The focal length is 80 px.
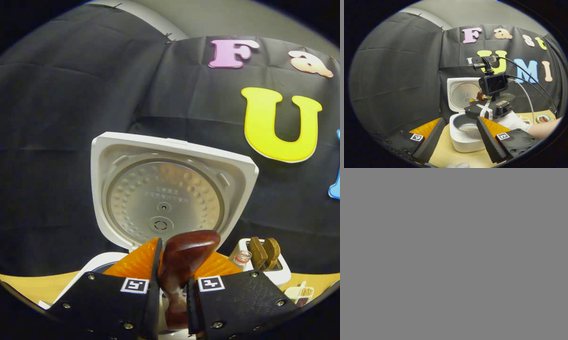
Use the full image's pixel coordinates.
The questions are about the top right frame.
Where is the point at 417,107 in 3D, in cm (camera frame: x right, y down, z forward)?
(-42.2, 28.7, 68.9)

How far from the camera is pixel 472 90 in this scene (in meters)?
0.470

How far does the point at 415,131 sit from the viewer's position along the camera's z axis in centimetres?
7.8

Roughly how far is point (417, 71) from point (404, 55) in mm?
256

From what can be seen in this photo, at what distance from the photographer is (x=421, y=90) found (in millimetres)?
760

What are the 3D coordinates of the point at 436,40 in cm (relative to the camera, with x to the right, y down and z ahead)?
(-29.7, -72.8, 90.4)

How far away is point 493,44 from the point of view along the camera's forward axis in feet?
2.399

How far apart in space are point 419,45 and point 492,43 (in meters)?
0.887

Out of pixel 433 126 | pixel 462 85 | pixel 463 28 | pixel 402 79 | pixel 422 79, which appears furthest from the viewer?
pixel 463 28

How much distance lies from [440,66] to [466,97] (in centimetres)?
70.4

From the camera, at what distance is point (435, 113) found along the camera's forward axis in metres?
0.903

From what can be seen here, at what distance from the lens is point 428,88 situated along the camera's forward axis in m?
0.836

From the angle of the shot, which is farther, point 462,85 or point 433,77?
point 433,77

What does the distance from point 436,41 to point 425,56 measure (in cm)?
37.1

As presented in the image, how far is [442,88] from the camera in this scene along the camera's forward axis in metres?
1.004

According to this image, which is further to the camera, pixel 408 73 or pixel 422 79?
pixel 422 79

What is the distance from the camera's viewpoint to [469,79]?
43.1cm

